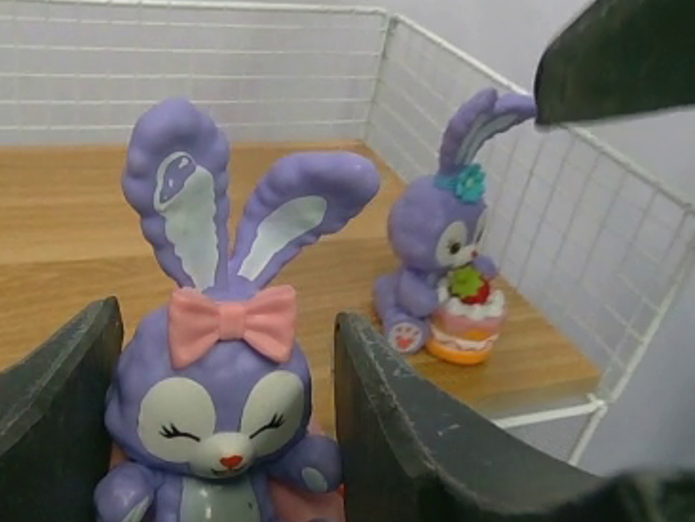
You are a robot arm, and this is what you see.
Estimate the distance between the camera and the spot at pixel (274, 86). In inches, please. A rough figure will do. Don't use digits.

fourteen inches

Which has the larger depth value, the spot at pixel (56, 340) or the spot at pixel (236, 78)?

the spot at pixel (236, 78)

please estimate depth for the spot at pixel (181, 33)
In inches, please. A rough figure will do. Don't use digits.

thirteen inches

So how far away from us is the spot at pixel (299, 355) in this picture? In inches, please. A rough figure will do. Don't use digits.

five inches

